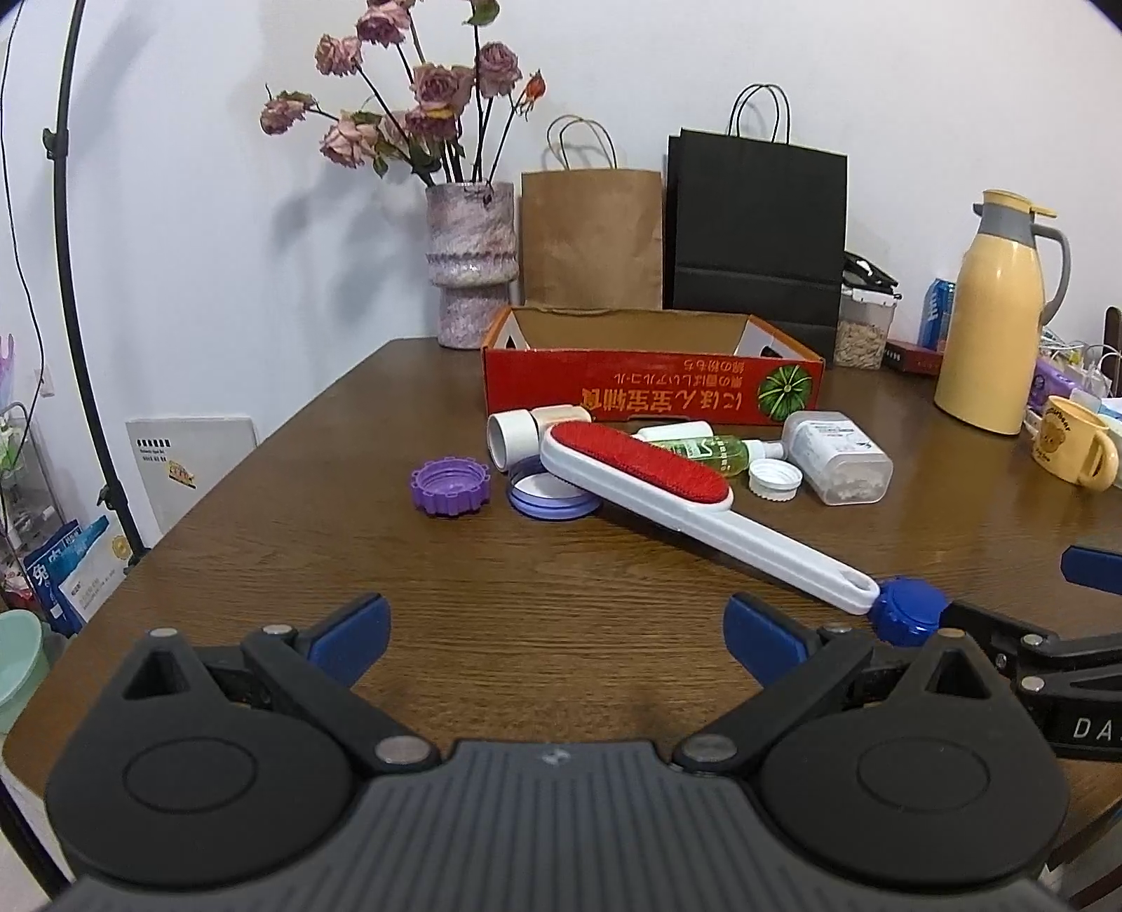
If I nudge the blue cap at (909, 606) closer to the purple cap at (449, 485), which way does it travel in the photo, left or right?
left
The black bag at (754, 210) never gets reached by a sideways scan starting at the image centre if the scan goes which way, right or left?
left
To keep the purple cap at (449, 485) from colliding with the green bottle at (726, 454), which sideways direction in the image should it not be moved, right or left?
right
